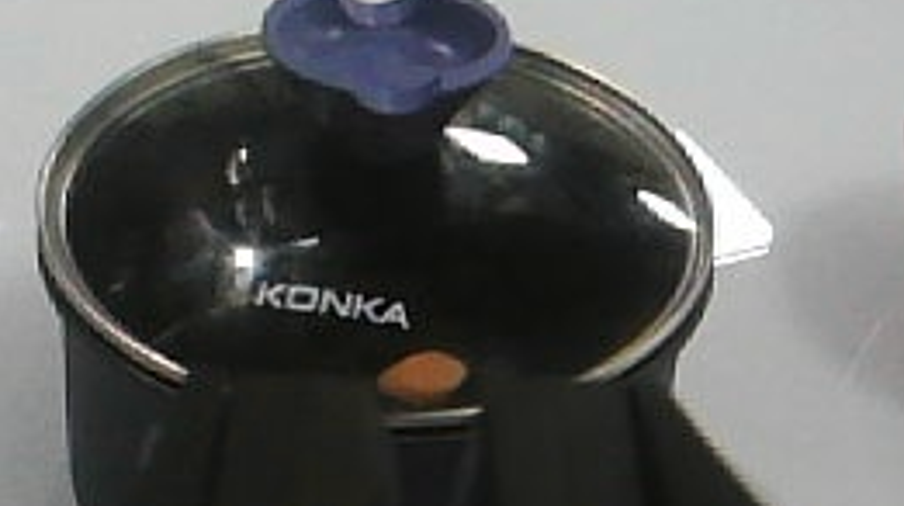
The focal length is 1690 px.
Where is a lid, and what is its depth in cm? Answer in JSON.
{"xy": [251, 206], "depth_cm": 43.5}
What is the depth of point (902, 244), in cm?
58.8
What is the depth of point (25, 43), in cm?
66.7
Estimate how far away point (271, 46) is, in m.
0.406
